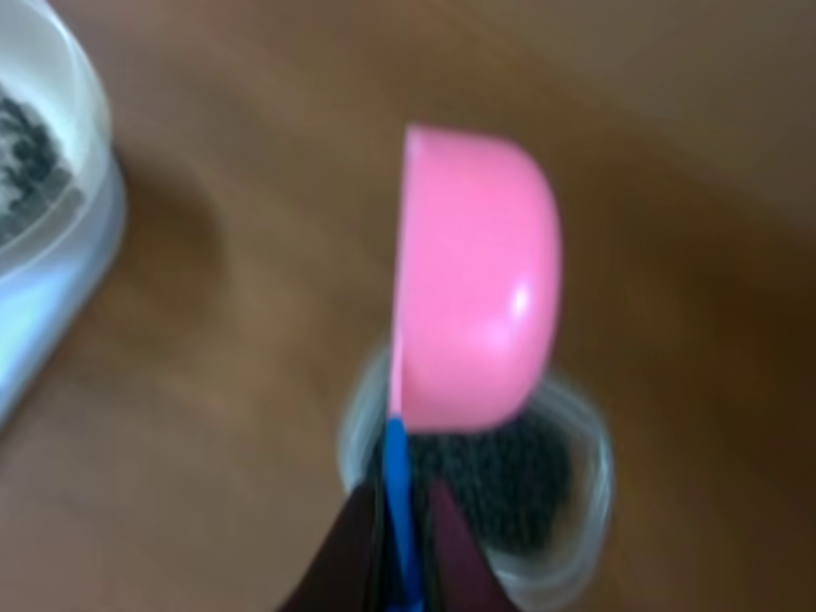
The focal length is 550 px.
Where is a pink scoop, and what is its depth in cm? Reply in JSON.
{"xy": [478, 257], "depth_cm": 11.0}
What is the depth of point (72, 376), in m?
0.317
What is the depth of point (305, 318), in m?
0.368
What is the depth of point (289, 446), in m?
0.348
